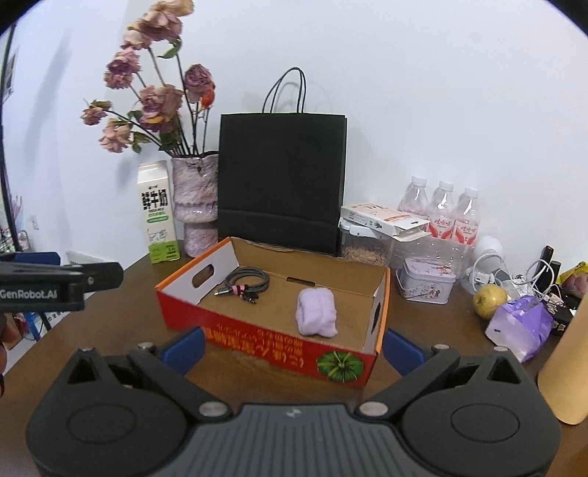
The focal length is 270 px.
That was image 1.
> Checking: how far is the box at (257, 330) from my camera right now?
32.3 cm
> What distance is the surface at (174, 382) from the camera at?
6.4 cm
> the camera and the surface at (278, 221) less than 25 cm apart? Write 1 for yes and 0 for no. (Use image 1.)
0
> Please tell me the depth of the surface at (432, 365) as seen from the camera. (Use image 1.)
7.3 cm
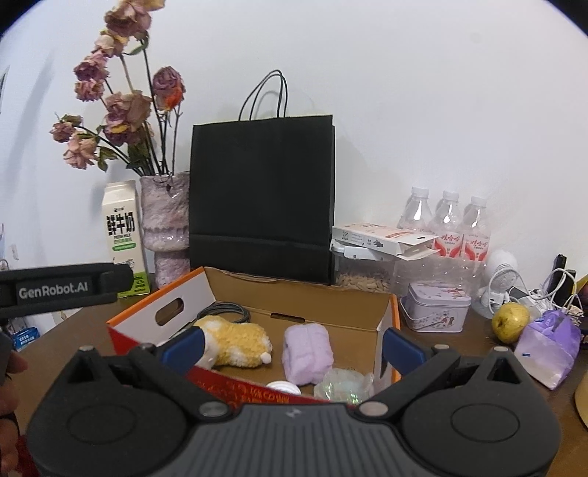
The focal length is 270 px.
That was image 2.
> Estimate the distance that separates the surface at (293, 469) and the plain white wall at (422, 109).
55.0 cm
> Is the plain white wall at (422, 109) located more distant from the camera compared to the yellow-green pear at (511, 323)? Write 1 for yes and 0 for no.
1
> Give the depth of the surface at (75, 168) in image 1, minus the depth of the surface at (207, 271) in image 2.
28.4 cm
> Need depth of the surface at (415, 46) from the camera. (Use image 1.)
38.9 cm
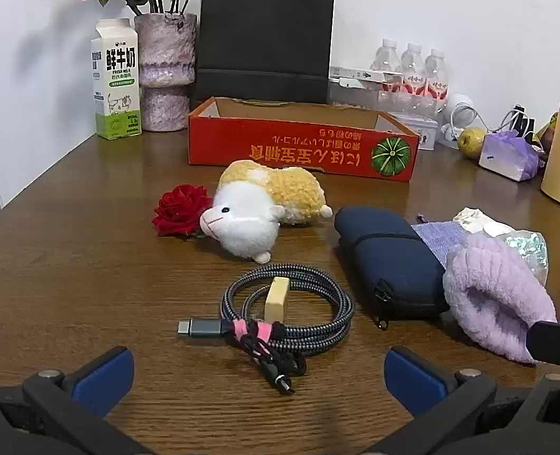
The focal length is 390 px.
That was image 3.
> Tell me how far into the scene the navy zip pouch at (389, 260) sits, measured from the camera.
27.7 cm
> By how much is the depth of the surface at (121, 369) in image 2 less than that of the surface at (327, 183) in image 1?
39.6 cm
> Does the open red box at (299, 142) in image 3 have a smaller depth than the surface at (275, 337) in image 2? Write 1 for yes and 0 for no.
0
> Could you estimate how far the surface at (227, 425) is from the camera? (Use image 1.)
4.9 cm
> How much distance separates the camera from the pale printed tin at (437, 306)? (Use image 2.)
38.7 cm
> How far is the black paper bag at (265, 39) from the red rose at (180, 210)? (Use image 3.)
49.0 cm
